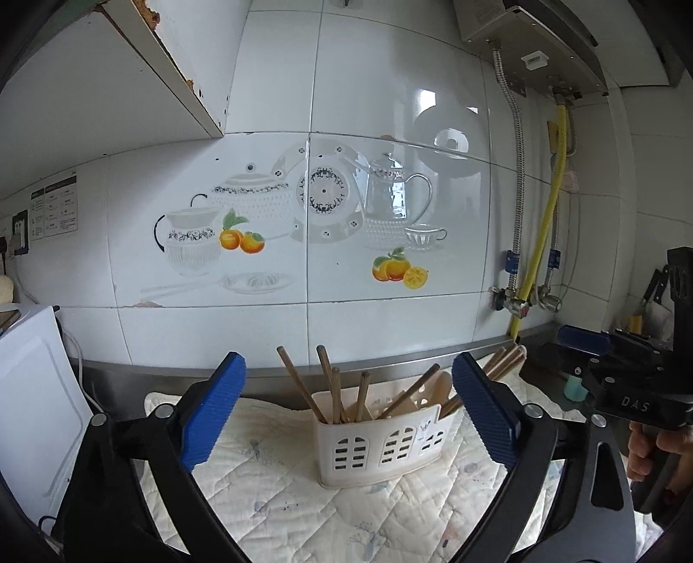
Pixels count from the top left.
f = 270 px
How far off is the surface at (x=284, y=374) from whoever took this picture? 0.391 m
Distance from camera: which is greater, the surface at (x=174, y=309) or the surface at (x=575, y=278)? the surface at (x=575, y=278)
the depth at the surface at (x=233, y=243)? 0.347 m
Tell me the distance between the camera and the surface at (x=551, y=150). 0.452 m
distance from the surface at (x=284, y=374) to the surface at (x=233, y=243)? 0.213 m
